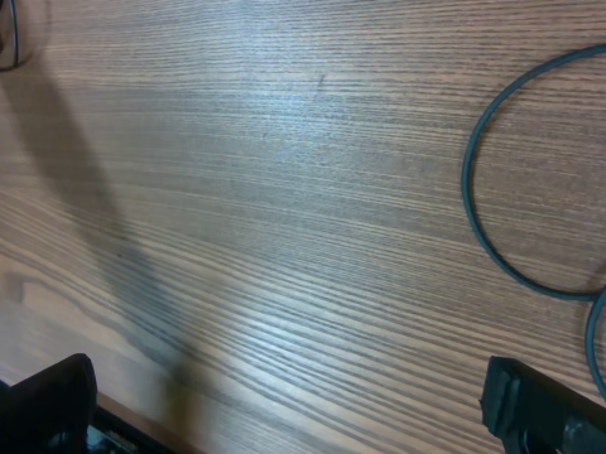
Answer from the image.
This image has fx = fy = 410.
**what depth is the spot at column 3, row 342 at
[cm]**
55.7 centimeters.

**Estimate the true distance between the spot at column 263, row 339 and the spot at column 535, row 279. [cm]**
20.0 centimeters.

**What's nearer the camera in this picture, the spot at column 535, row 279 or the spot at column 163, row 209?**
The spot at column 535, row 279.

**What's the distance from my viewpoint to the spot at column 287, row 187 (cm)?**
29.5 centimeters.

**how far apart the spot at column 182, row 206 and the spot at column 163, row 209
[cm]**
2.4 centimeters.

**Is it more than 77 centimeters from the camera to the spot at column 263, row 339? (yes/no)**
No.

